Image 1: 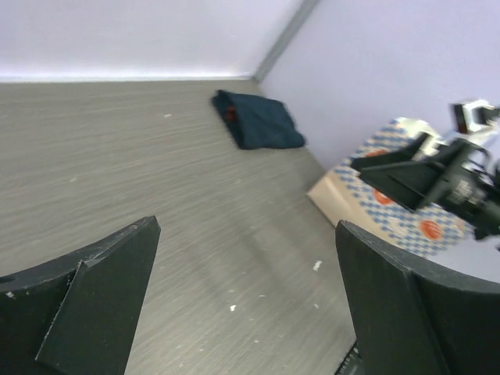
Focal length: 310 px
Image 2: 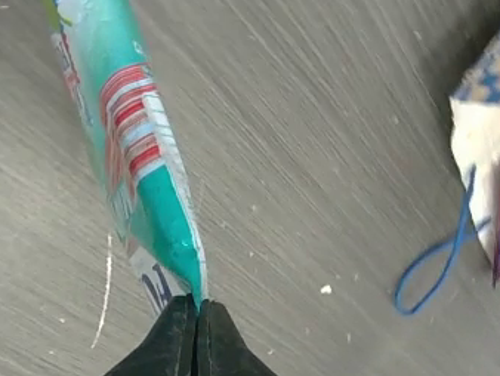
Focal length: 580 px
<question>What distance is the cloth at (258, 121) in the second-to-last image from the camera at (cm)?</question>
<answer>Around 79.4 cm.</answer>
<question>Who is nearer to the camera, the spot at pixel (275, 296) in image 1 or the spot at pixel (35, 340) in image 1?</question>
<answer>The spot at pixel (35, 340) in image 1, I think.</answer>
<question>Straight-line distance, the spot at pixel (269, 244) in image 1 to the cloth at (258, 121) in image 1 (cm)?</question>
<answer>Roughly 33.7 cm.</answer>
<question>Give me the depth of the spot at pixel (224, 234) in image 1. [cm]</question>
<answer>56.8 cm, roughly.</answer>
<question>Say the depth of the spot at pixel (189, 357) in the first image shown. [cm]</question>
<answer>Approximately 41.7 cm.</answer>
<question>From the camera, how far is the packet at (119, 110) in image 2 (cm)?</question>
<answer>About 15.3 cm.</answer>
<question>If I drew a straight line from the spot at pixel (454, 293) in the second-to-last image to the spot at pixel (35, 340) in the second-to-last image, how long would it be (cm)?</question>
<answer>It's about 8.9 cm.</answer>
